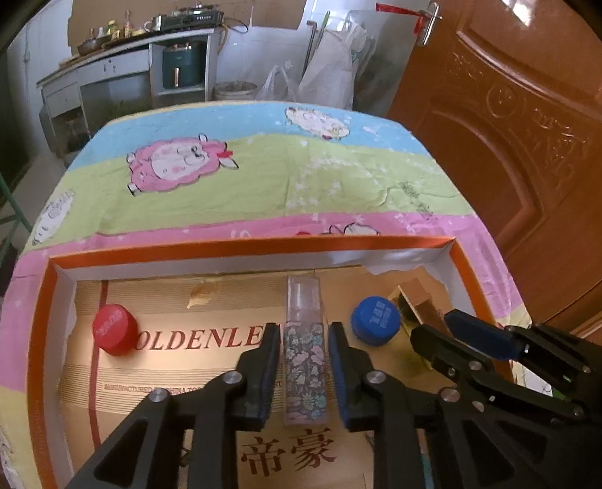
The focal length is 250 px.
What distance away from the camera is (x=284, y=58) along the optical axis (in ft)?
4.448

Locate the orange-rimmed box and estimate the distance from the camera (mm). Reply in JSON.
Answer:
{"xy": [244, 244], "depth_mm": 135}

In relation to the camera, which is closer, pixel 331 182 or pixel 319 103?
pixel 331 182

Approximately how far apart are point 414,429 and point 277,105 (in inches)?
16.01

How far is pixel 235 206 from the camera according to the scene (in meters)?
0.194

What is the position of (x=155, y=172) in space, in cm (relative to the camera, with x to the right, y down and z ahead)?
(-14.4, -7.4, 20.9)

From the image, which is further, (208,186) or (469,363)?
(208,186)

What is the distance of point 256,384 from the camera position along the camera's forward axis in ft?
0.241

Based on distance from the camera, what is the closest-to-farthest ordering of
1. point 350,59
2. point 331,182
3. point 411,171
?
1. point 331,182
2. point 411,171
3. point 350,59

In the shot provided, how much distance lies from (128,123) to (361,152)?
348 mm

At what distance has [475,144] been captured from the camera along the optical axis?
1.526 feet

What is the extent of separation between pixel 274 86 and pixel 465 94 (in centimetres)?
75.1

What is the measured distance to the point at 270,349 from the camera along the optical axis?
9.5cm

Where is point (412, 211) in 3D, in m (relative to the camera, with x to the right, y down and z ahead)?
(0.113, -0.036, 0.234)

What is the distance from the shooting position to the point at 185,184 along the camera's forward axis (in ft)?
0.665

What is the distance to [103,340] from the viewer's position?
0.322 ft

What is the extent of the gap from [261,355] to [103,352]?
105mm

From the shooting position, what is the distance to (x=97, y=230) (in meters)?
0.156
